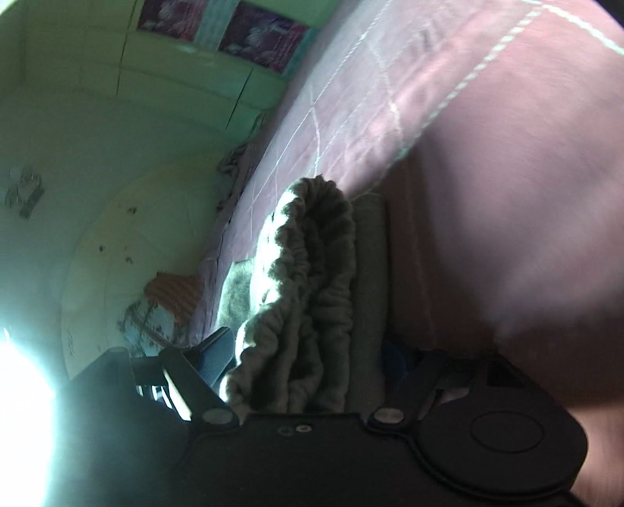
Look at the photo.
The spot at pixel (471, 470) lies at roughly 4 cm from the camera.
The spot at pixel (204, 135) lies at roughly 179 cm from the camera.
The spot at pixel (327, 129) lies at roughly 33 cm from the camera.
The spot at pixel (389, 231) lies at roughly 15 cm from the camera.
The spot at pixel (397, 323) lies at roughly 12 cm from the camera.
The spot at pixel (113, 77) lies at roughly 140 cm from the camera.
